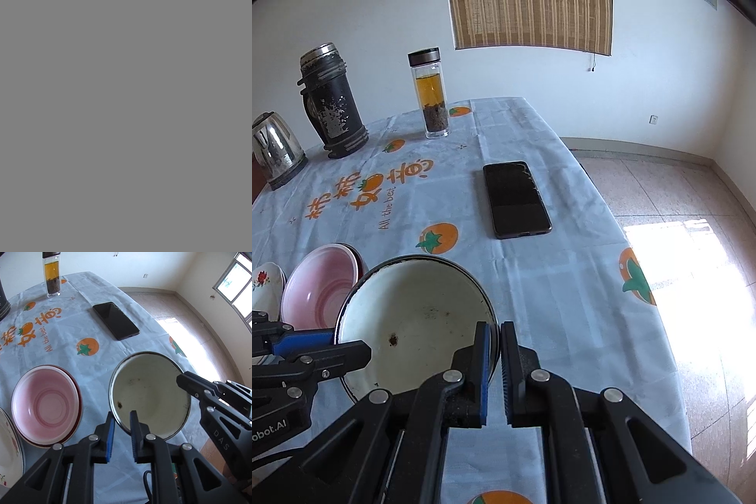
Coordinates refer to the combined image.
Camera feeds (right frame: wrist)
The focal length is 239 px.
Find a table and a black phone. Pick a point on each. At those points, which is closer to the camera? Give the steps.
Table: pixel (566, 302), depth ≈ 24.9 cm
Black phone: pixel (515, 200), depth ≈ 33.2 cm
Depths: 24.9 < 33.2
Answer: table
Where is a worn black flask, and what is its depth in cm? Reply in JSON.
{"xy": [333, 100], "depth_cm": 37.1}
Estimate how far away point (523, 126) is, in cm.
48.8
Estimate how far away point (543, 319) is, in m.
0.241
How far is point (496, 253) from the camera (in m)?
0.291
